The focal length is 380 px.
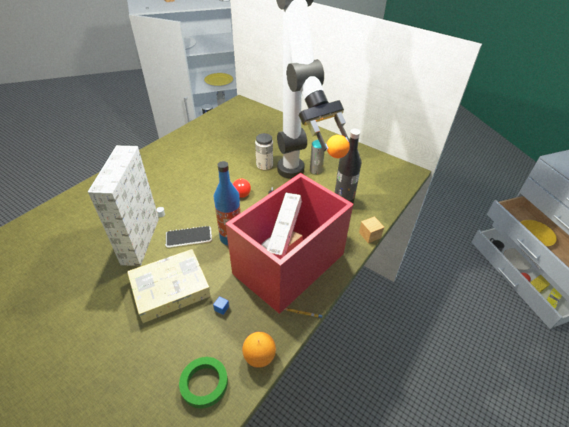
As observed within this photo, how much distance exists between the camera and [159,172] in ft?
4.975

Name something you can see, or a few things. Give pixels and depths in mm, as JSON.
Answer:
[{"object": "box", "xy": [125, 204], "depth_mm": 1062}, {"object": "block", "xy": [371, 229], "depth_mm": 1241}, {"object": "can", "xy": [317, 158], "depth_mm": 1465}, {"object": "bottle", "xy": [225, 201], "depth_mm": 1120}]

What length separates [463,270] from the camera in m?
2.149

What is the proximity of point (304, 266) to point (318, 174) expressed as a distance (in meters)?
0.573

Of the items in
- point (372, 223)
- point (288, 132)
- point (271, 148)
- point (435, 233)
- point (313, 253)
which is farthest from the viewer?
point (435, 233)

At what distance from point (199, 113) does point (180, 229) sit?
5.691 ft

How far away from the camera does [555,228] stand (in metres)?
2.009

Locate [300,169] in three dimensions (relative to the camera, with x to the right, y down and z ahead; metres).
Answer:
(0.065, -0.172, 1.492)

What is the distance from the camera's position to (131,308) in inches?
42.67

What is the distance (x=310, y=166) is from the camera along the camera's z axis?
1.511 metres

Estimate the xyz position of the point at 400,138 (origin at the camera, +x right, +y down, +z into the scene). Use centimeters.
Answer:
(47.5, -30.9, 156.0)

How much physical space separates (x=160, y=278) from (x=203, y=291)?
0.129 meters

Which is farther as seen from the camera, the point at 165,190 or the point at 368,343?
the point at 368,343

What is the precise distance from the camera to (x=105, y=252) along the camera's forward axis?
48.15 inches

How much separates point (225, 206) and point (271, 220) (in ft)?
0.481

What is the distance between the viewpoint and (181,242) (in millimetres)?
1249

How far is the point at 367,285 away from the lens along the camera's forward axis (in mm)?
2068

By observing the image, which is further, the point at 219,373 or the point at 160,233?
the point at 160,233
